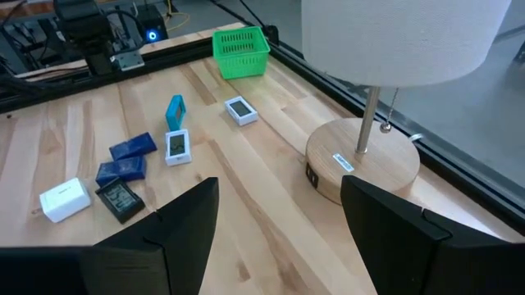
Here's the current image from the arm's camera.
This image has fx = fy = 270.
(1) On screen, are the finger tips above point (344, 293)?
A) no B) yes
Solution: B)
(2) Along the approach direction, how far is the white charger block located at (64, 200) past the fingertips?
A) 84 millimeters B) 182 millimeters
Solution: B)
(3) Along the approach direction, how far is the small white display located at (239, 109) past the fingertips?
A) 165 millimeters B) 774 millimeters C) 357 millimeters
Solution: C)
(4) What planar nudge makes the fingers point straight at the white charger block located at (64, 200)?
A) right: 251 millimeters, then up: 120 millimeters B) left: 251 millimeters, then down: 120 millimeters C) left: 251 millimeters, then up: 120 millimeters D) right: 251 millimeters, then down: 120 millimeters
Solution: B)
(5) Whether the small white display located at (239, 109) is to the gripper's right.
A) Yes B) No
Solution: B)
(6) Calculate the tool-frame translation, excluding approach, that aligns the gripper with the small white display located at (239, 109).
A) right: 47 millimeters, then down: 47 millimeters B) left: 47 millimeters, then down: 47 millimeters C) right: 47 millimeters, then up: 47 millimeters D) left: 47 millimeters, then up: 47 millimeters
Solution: B)
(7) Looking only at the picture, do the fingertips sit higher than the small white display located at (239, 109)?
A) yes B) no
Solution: B)
